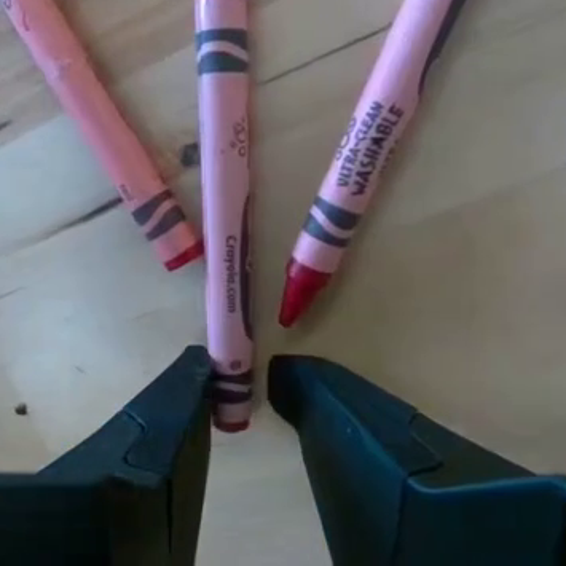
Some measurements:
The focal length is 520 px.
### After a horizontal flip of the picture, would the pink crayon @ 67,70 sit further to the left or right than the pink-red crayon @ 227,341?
right

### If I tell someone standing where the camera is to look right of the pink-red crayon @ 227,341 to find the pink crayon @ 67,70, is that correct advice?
no

